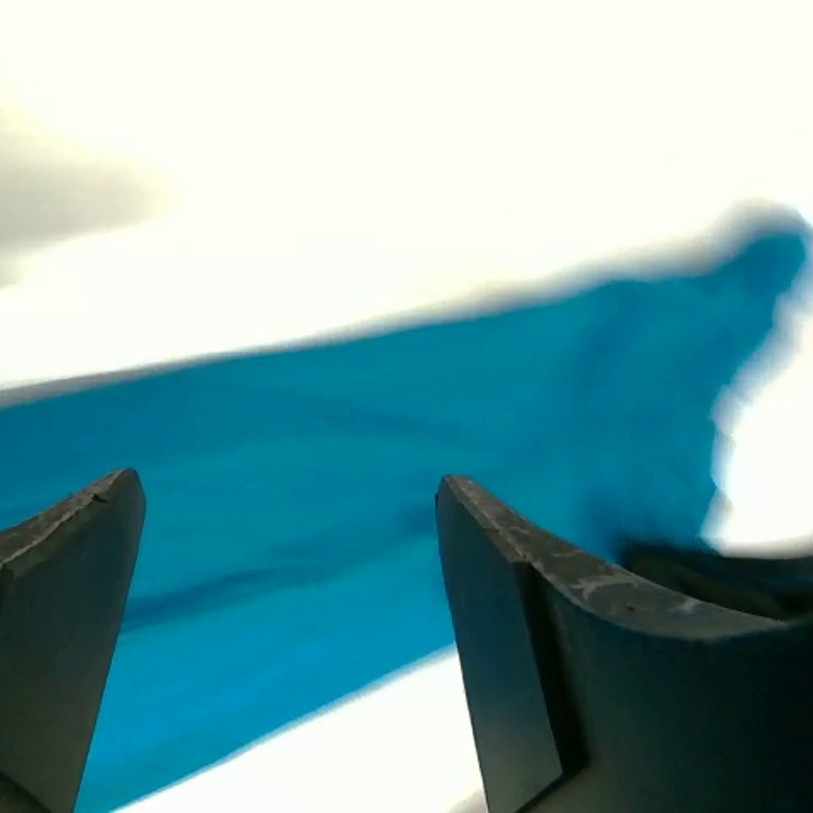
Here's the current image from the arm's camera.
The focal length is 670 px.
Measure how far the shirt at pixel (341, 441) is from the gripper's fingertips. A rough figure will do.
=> 5 in
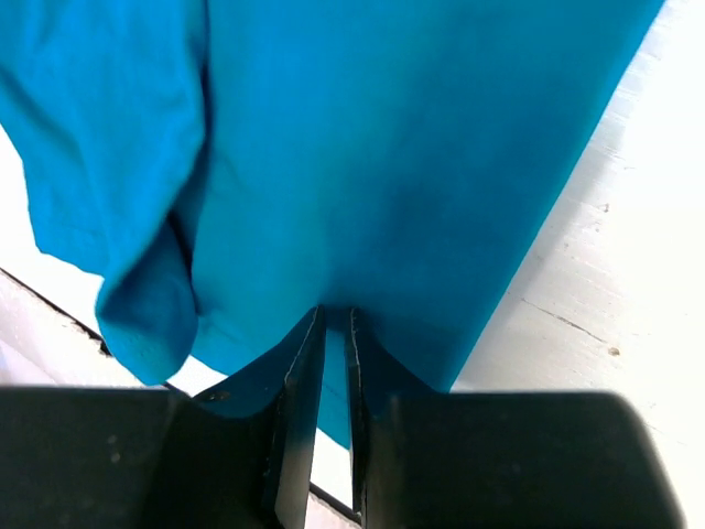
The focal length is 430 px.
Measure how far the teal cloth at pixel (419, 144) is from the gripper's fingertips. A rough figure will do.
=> 3 in
